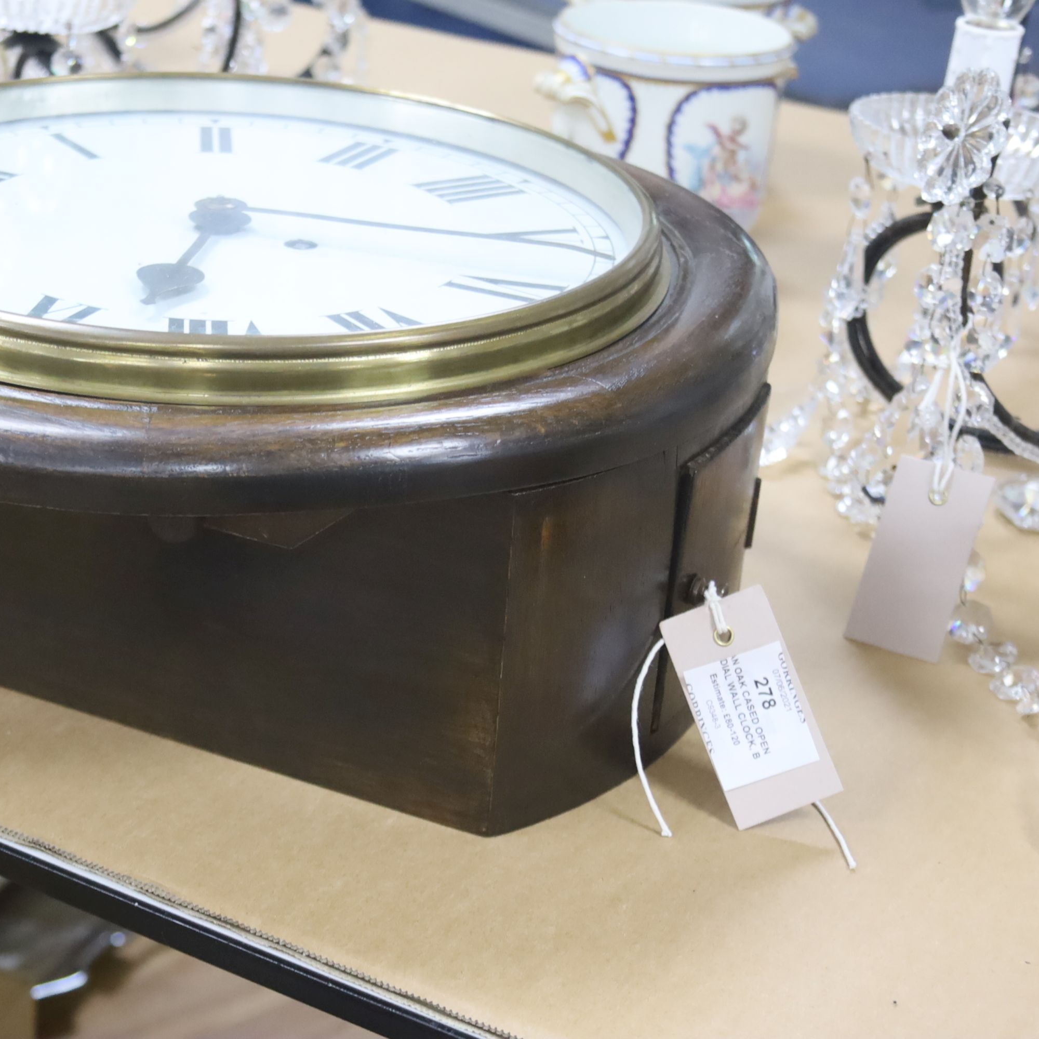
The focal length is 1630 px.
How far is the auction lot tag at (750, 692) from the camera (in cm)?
78.2
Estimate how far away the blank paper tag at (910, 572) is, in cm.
91.0
